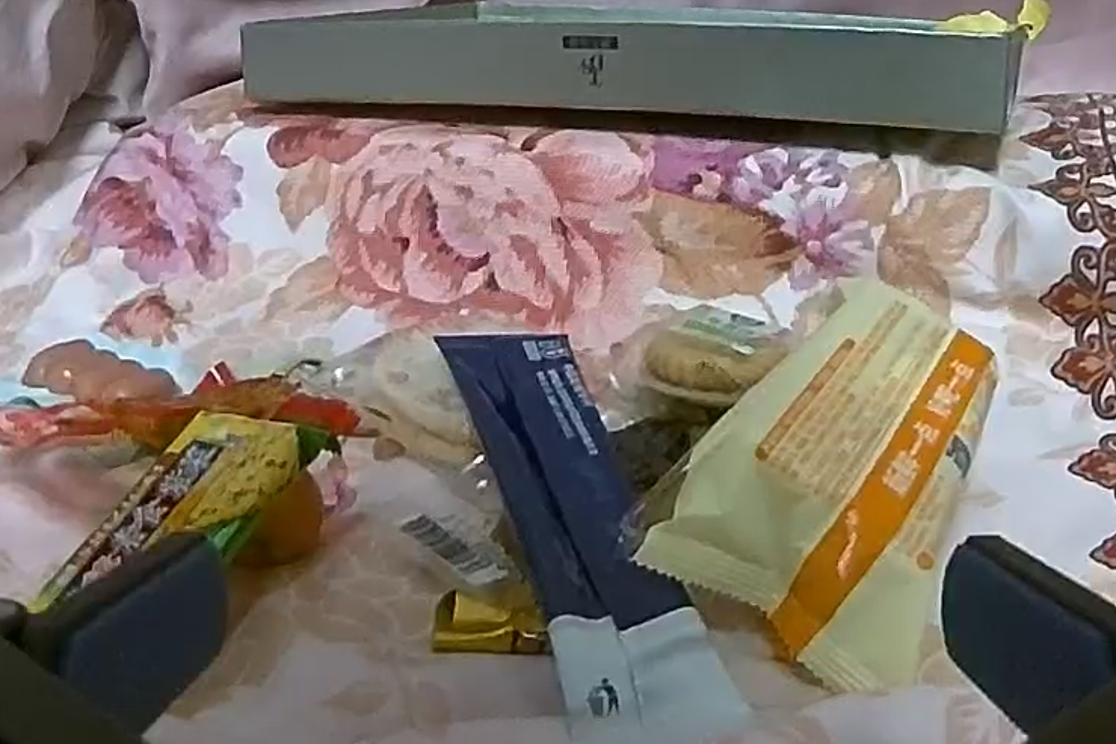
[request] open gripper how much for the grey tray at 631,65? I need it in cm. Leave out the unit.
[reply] 4.2
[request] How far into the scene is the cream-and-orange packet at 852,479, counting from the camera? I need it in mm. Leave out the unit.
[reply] 257
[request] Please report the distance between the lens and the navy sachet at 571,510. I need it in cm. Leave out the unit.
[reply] 28.5
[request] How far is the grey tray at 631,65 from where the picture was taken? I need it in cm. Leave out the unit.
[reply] 43.4
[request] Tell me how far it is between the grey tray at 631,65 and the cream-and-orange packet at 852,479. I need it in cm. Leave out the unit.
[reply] 22.4
